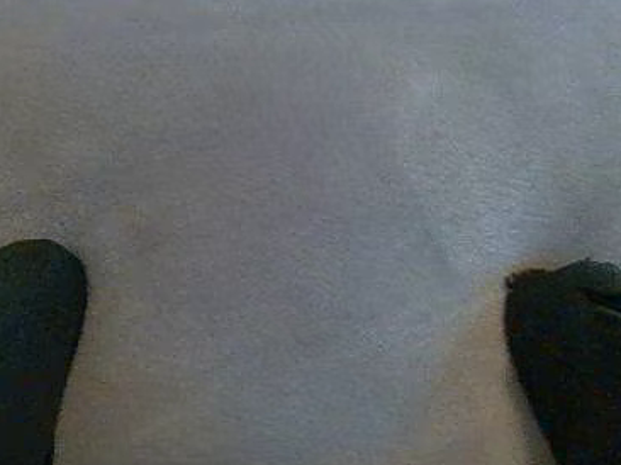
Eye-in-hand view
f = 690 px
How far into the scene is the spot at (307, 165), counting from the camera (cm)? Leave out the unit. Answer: 10.6
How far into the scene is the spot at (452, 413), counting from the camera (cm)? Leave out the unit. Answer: 9.4
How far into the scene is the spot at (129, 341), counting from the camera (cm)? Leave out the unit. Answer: 9.3
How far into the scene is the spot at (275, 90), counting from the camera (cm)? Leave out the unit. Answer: 11.2
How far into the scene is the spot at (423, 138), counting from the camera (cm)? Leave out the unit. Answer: 11.0
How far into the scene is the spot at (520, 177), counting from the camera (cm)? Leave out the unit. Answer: 10.9
